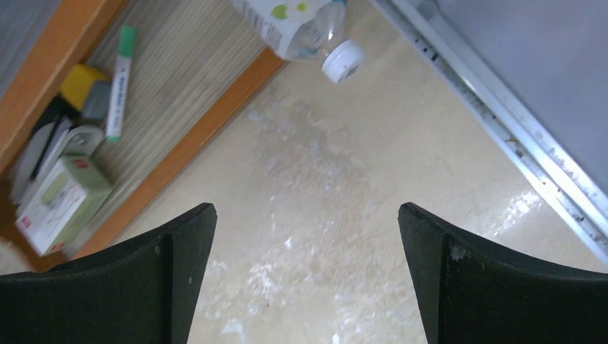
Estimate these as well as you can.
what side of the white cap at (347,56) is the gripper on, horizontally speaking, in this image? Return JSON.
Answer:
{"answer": "left"}
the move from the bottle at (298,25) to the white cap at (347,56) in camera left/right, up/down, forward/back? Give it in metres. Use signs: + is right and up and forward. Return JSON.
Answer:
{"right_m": 0.034, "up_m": -0.017, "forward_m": 0.011}
